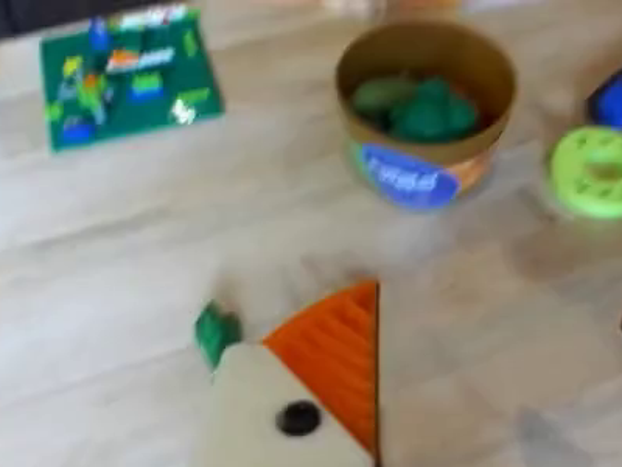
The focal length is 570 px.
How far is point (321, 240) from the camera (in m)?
0.486
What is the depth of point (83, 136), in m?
0.539
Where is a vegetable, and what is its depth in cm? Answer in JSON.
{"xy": [215, 330], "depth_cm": 43.1}
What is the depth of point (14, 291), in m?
0.469
